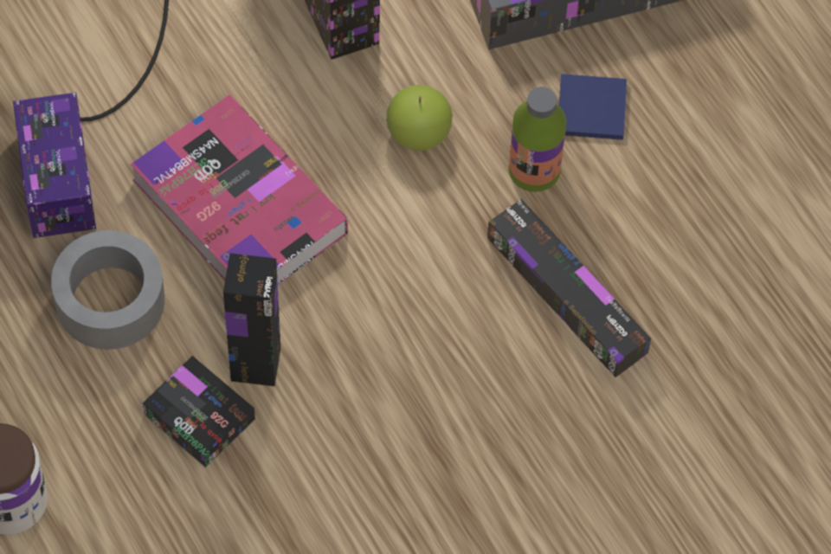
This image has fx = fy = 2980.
the box at x=54, y=164 depth: 10.0ft
d(the tile at x=593, y=106, the spot at pixel x=112, y=130): 1.7ft
dist the spot at pixel x=701, y=390 to the box at x=54, y=164: 2.3ft
distance from camera to the tile at x=593, y=106: 10.4ft
range to the spot at pixel x=701, y=390: 10.0ft
camera depth of the spot at pixel x=538, y=291: 10.1ft
